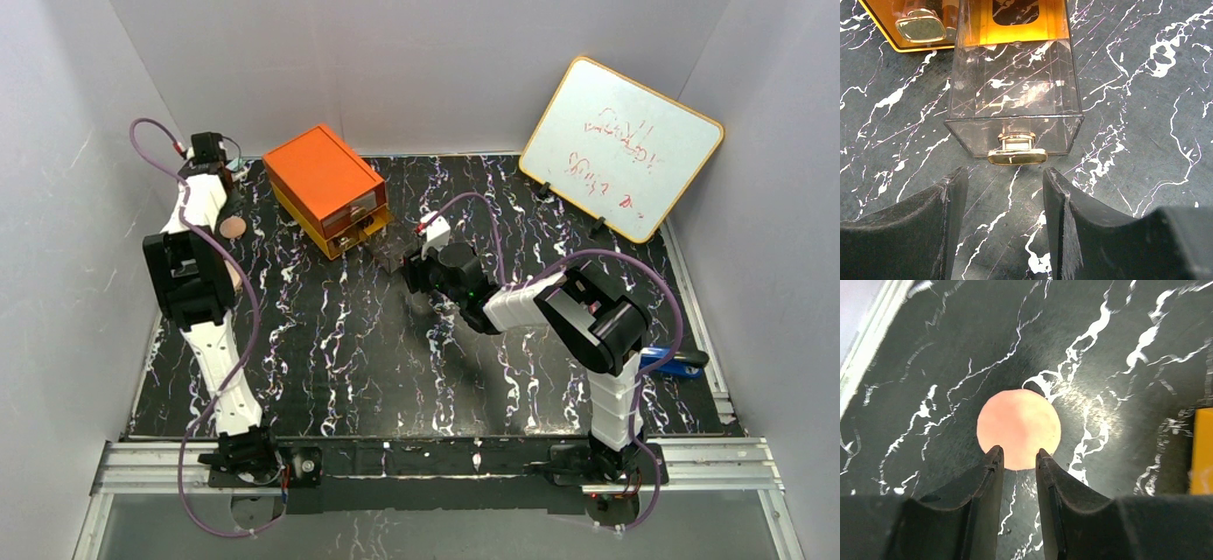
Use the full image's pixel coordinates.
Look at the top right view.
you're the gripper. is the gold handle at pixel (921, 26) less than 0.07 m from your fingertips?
no
